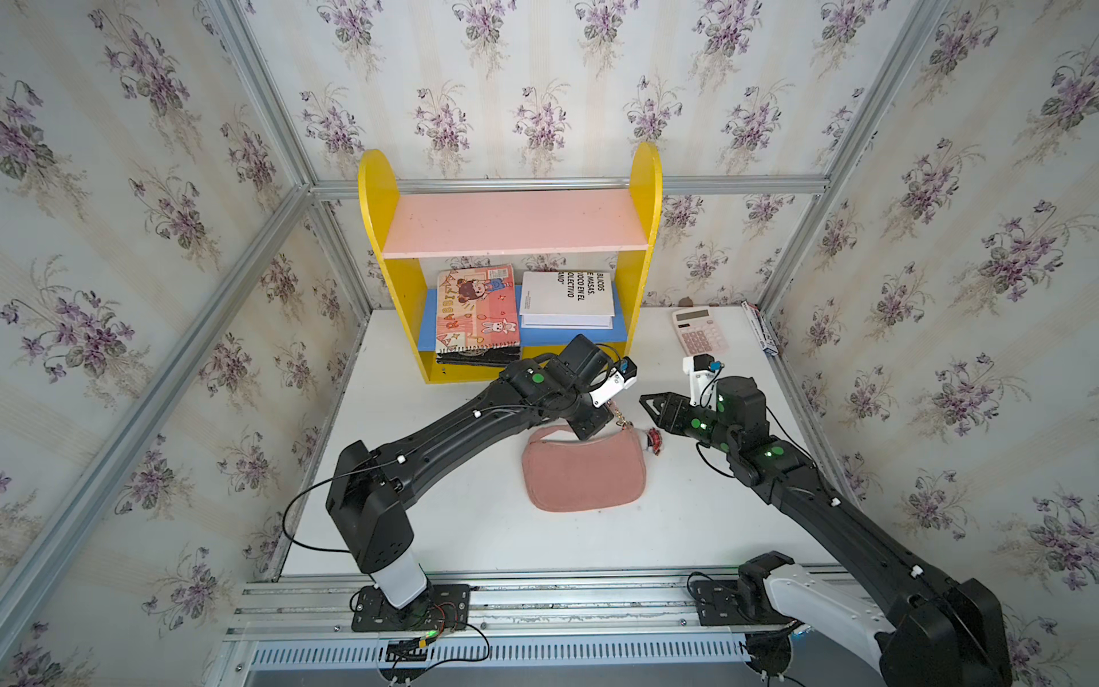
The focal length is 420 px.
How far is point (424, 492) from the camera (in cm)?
45.9
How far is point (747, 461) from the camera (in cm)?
59.1
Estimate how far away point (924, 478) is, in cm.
77.1
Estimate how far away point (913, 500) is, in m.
0.793
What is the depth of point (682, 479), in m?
0.896
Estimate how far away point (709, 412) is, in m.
0.694
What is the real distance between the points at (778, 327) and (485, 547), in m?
1.003
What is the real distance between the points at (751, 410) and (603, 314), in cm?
44.4
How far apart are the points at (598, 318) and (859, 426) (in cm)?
62.7
